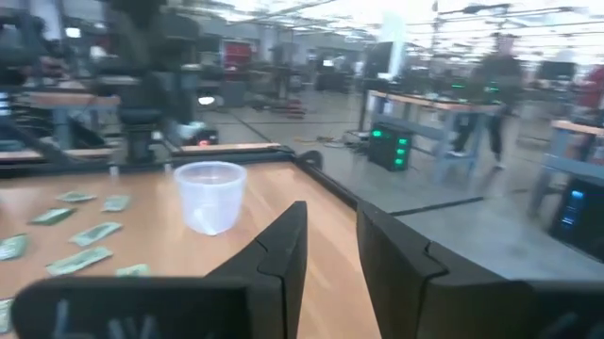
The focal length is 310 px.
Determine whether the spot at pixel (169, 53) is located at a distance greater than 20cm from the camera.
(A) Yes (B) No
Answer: A
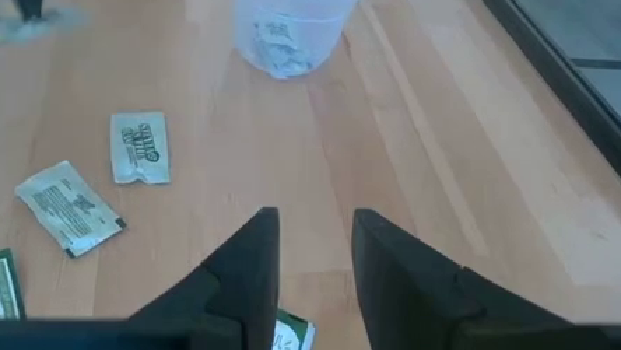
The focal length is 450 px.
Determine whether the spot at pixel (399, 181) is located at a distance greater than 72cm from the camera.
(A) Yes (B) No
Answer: B
